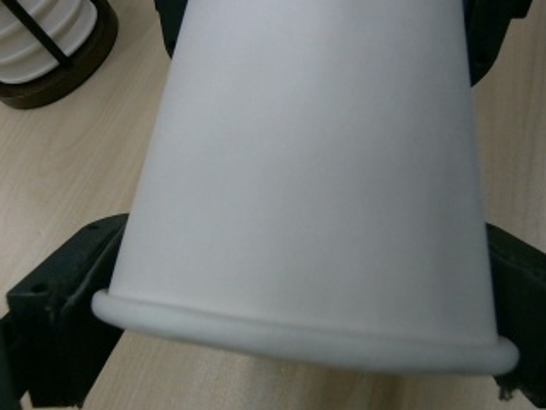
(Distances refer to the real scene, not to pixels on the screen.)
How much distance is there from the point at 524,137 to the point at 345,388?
0.122m

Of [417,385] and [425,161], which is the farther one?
[417,385]

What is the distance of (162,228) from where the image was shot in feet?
0.207

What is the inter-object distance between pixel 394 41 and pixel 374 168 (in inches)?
0.91

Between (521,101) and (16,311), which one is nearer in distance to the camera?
(16,311)

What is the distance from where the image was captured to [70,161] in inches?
8.50

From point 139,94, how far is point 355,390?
0.651 ft

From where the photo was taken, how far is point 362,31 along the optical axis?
63 mm

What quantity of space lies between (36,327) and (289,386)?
0.098 m

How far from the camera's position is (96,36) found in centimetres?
24.2

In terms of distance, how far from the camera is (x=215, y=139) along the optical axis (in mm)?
62

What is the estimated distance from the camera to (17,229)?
0.203 m

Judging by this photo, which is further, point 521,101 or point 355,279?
point 521,101

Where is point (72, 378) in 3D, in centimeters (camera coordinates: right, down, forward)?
(-3.7, 3.2, 6.6)

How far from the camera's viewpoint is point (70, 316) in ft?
0.209

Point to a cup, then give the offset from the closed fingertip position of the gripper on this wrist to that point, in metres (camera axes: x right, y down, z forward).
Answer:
[311,190], offset (0.002, -0.010, -0.056)

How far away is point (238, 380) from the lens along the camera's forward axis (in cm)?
14.0

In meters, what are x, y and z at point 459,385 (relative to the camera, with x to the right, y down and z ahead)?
(0.061, 0.059, 0.124)
